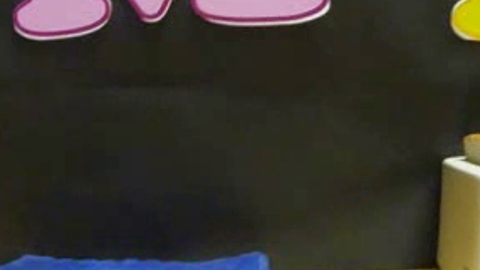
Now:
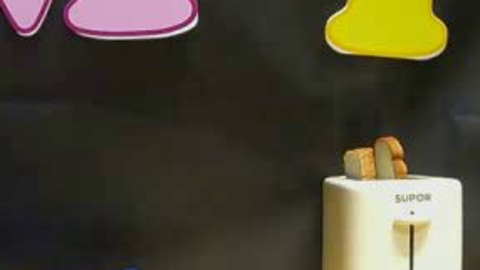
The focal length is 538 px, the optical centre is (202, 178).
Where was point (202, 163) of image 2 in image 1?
[331, 147]
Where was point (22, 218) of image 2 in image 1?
[148, 203]
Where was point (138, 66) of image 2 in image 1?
[267, 52]
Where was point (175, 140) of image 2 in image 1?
[305, 125]
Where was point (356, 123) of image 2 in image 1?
[474, 106]
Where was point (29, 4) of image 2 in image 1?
out of view
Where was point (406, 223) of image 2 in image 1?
out of view
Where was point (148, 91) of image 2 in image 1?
[279, 77]
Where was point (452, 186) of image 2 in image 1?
out of view
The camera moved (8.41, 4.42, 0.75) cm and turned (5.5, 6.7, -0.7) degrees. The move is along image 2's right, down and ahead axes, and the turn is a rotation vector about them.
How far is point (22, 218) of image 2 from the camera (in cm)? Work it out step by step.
In image 1: (148, 203)
Lens distortion: too large to triangulate
Estimated depth ≈ 69.0 cm
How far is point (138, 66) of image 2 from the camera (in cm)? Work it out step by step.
In image 1: (267, 52)
Lens distortion: too large to triangulate
Estimated depth ≈ 64.0 cm
